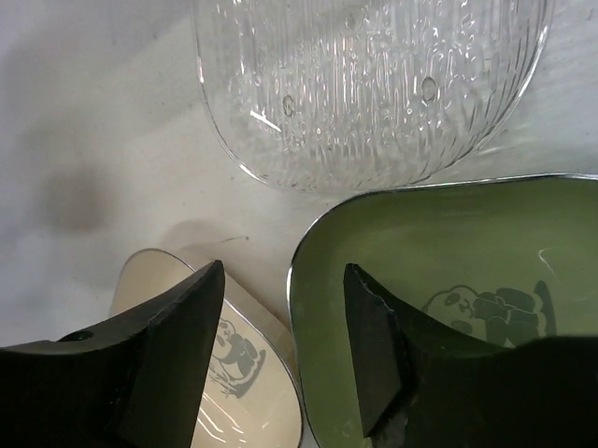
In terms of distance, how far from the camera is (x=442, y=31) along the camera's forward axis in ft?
0.447

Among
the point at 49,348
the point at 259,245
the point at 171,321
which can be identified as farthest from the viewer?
the point at 259,245

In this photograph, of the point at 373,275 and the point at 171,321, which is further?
the point at 373,275

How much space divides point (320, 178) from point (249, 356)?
123 mm

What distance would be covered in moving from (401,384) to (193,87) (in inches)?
7.52

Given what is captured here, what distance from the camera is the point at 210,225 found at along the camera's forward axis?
221 millimetres

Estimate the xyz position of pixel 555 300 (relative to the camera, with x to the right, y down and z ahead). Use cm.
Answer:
(9.4, 2.6, 13.3)

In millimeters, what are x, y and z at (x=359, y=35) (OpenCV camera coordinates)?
(25, -82, 152)

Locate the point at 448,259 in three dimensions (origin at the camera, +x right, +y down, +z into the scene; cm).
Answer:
(6.2, 1.3, 15.1)

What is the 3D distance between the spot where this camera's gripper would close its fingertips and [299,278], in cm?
1.6

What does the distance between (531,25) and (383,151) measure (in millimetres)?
65

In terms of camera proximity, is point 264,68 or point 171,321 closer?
point 171,321

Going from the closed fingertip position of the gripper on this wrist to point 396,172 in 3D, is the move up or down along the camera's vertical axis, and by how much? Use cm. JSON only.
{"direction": "up", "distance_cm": 4.1}

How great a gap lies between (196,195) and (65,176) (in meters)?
0.149

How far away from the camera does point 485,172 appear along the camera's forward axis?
5.49 inches

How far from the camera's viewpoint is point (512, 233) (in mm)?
134

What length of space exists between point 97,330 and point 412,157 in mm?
128

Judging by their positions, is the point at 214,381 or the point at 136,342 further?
the point at 214,381

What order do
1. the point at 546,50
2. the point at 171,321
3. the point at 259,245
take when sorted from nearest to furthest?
the point at 171,321
the point at 546,50
the point at 259,245

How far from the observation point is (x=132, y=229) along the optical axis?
264 millimetres

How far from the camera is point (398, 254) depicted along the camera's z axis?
16.2cm

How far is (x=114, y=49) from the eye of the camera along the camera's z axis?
0.761ft

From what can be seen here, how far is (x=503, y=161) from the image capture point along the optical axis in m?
0.136

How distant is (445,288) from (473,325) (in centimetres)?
1.9

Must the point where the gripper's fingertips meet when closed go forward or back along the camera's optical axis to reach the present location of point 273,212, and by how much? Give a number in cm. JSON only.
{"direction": "forward", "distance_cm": 4.6}

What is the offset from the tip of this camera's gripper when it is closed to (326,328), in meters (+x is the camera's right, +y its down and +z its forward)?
(0.019, 0.030, 0.023)

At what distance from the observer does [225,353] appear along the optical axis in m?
0.240
